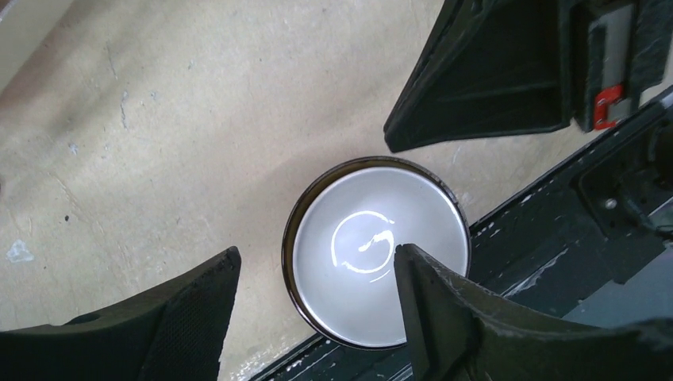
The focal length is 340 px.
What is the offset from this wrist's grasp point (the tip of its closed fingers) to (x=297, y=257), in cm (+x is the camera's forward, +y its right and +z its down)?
(6.0, -1.9, 1.4)

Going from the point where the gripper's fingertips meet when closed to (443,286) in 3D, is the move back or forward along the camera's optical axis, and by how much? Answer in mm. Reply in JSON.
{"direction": "back", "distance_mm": 50}

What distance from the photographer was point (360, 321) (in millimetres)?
223

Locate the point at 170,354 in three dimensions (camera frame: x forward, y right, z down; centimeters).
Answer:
(8.6, -4.4, 4.1)

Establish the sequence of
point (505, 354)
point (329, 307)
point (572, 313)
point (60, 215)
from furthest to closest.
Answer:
point (572, 313)
point (60, 215)
point (329, 307)
point (505, 354)

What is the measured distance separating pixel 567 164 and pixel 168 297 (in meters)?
0.351

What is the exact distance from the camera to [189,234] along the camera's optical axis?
26.7 centimetres

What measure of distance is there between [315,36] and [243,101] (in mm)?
81

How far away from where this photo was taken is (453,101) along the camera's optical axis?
0.496ft

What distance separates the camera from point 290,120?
279mm

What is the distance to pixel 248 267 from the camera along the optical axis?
0.902 feet

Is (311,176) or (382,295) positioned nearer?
(382,295)

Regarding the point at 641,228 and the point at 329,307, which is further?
the point at 641,228

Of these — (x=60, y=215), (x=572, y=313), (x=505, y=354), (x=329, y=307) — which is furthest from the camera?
(x=572, y=313)

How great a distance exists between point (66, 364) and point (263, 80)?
0.828 ft

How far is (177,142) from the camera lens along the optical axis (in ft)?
0.871

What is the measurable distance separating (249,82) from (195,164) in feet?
0.258

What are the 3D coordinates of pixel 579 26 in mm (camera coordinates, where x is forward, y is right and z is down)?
(110, 78, -54)

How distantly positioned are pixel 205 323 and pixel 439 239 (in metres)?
0.166

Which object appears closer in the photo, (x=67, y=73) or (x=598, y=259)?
(x=67, y=73)

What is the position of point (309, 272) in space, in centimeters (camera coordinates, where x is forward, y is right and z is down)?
(21.7, -2.0, 5.0)

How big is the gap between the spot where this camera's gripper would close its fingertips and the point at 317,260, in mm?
79

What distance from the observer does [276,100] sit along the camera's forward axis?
0.910ft

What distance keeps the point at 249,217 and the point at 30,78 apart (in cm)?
18.8

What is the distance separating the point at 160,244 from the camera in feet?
0.866

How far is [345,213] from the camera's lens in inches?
9.33

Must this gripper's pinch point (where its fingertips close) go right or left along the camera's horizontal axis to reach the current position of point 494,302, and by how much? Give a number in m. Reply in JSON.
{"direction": "right", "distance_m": 0.046}
